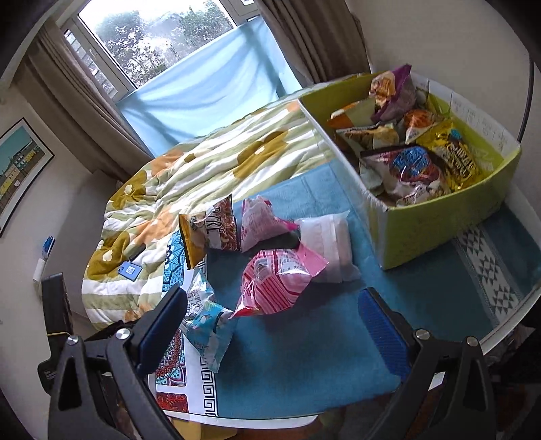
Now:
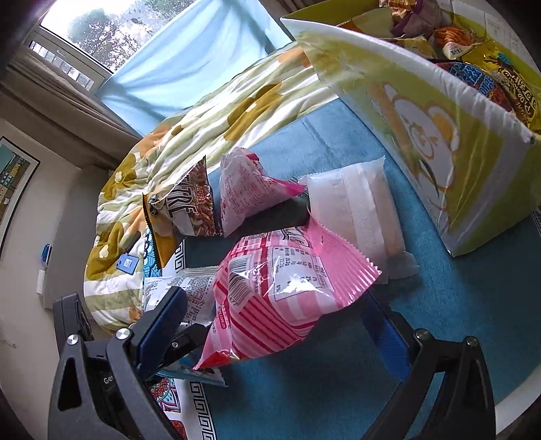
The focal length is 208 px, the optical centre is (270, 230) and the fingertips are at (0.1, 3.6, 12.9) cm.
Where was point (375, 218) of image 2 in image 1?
[335, 246]
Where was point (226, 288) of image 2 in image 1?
[252, 275]
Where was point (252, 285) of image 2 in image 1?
[270, 270]
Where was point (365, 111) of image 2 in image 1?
[342, 179]
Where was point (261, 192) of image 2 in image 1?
[272, 226]
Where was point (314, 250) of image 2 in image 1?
[300, 260]
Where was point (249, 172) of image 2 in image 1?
[266, 213]
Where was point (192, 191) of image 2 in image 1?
[221, 218]
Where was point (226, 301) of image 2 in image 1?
[252, 281]
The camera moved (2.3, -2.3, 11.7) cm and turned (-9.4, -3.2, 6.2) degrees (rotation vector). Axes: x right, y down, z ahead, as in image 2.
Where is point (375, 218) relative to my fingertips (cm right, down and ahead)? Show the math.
In image 1: (335, 246)
Lens distortion: too large to triangulate
Depth ~ 12.8 cm
Right of the camera ~ 7.1 cm
Down from the camera ~ -0.8 cm
Offset = (right, down, depth) - fingertips = (7.1, -0.8, 12.8) - (0.1, 3.6, 12.9) = (7.0, -4.4, -0.1) cm
If I closed now, would that point be between the fingertips? no
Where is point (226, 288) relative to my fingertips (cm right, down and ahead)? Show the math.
In image 1: (252, 275)
Lens distortion: small
With the camera's turn undone = (252, 275) rotated by (9.4, 3.2, -6.2) degrees = (267, 241)
Disparity in y = 241 - 288 = -47 px
Pixels from centre = 241 - 230 = 11 px
Depth = (focal length * move down - pixels from centre * move ahead) / disparity = (208 * (-2.3) - 11 * 11.7) / (-47) = (-478.4 - 128.7) / (-47) = -607.1 / (-47) = 12.9 cm
Right of the camera ~ -2.9 cm
Down from the camera ~ 3.7 cm
Offset = (right, down, depth) - fingertips = (-2.9, 3.7, 12.9) - (0.1, 3.6, 12.9) = (-3.0, 0.1, 0.0) cm
If I closed now, would that point be between the fingertips? maybe
